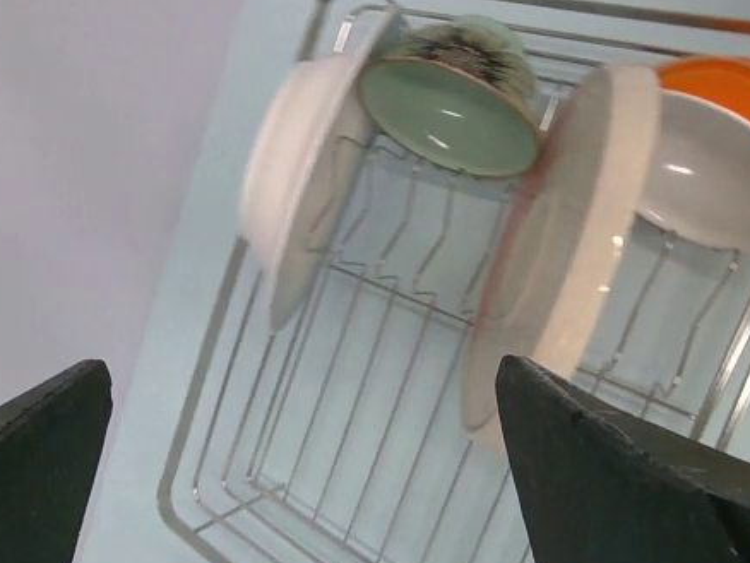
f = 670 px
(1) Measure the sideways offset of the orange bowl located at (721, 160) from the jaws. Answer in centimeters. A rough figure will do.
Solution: Right: 20 cm.
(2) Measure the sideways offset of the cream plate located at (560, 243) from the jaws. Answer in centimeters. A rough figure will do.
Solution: Right: 11 cm.
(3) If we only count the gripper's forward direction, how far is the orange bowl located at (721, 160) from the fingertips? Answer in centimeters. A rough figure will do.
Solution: Roughly 16 cm.
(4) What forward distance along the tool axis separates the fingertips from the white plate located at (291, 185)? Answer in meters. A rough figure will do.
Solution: Roughly 0.18 m.
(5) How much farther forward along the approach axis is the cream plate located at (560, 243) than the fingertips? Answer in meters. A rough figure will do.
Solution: Roughly 0.11 m.
